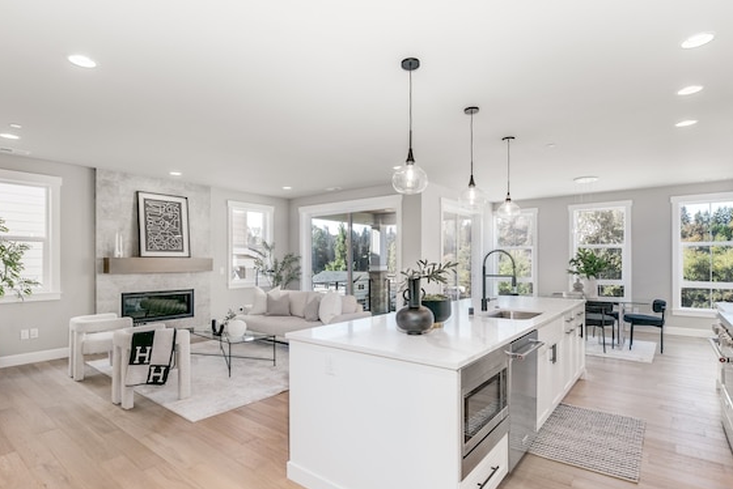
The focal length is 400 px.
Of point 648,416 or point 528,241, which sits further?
point 528,241

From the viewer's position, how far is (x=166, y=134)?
13.5 ft

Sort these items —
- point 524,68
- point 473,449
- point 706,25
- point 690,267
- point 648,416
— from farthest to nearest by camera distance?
point 690,267 → point 648,416 → point 524,68 → point 706,25 → point 473,449

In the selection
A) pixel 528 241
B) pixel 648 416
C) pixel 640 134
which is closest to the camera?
pixel 648 416

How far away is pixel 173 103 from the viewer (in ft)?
10.9

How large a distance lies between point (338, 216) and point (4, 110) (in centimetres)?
501

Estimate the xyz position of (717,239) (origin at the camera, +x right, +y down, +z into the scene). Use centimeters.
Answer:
(577, -7, 661)

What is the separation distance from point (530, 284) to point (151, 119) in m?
7.52

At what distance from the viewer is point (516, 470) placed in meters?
2.48

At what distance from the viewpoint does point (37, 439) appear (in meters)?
2.86

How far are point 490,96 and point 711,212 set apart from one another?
234 inches

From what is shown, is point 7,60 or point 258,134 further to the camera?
point 258,134

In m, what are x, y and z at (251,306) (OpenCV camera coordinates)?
(-1.81, 0.99, 6.25)

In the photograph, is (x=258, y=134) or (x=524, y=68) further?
(x=258, y=134)

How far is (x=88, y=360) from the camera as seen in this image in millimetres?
5202

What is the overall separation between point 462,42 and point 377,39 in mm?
511

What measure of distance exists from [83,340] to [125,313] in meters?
1.68

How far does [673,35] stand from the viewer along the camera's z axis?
235 centimetres

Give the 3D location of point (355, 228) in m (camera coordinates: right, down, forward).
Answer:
(-0.21, -0.30, 7.51)

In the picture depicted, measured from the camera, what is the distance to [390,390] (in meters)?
1.93

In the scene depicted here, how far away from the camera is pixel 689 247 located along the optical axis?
22.5ft

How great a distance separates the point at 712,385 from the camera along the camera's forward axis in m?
4.13

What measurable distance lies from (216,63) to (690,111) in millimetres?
3905
